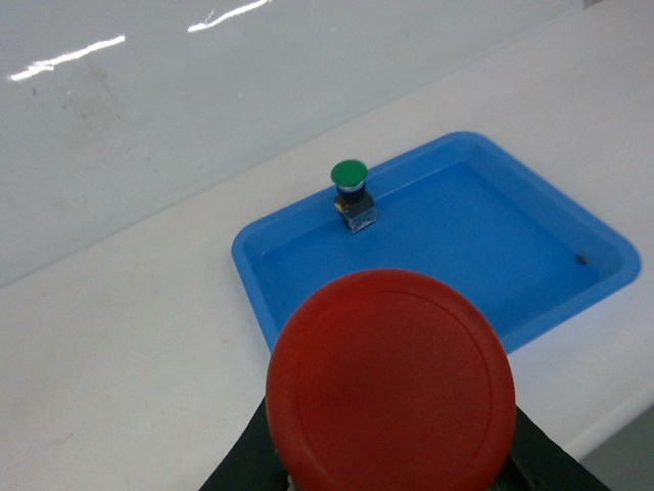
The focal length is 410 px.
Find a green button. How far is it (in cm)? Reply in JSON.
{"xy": [348, 174], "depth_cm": 42.1}
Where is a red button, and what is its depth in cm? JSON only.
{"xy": [389, 388], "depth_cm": 6.1}
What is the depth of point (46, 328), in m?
0.468
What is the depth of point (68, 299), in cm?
49.2
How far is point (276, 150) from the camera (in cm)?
61.6
